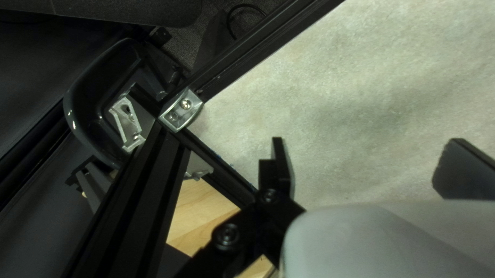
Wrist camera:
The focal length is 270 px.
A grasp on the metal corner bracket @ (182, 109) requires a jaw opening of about 21 mm.
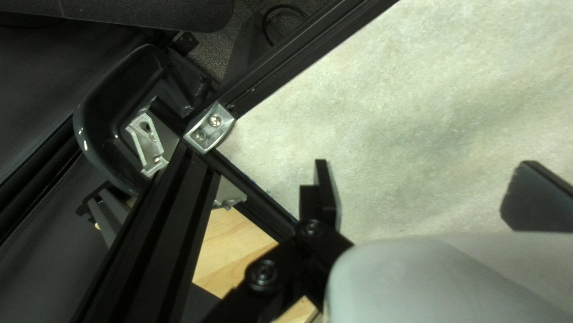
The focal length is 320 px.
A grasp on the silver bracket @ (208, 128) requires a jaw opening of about 20 mm.
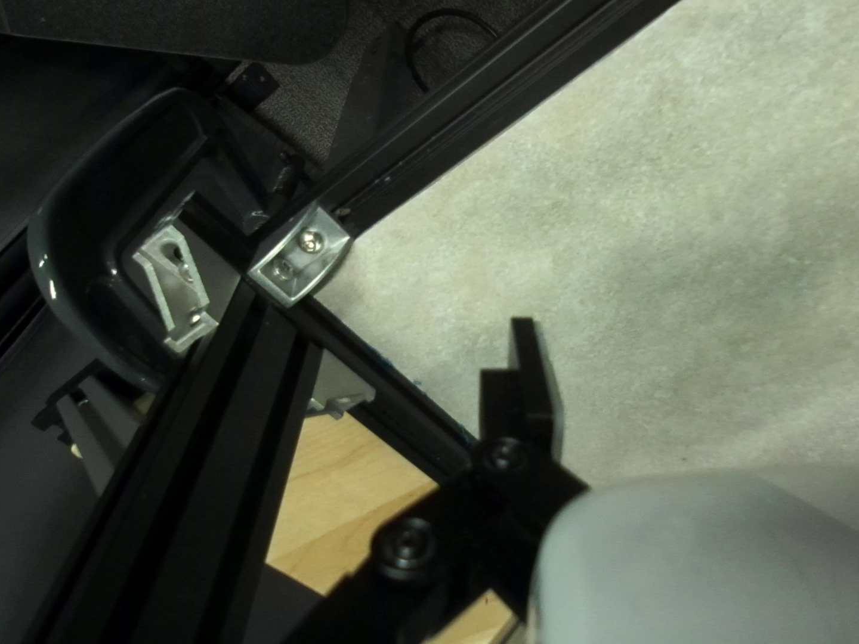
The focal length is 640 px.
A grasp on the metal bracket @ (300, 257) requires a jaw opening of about 20 mm.
